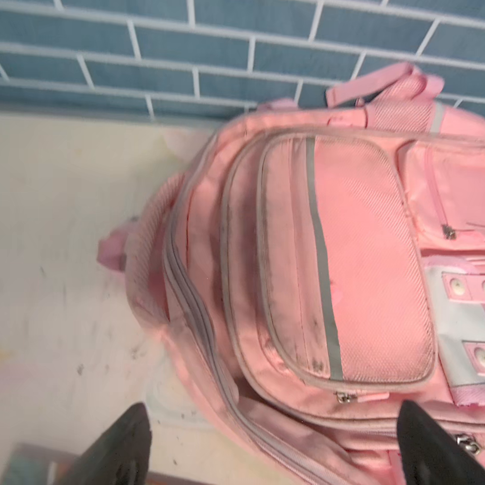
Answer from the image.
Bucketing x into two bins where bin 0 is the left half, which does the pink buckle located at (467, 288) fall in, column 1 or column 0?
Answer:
column 1
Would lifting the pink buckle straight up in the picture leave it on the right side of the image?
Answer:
yes
